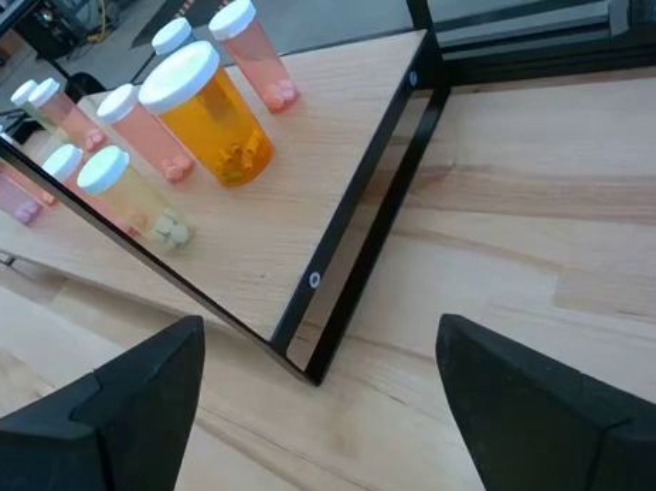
Increasing the gripper's distance from the pink medicine bottle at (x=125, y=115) requires a lateral move to the right.
In image coordinates, the cap at (x=182, y=75) lies on the following side of the gripper: left.
Gripper direction (vertical, image) to get closer to the cap at (x=182, y=75): up.
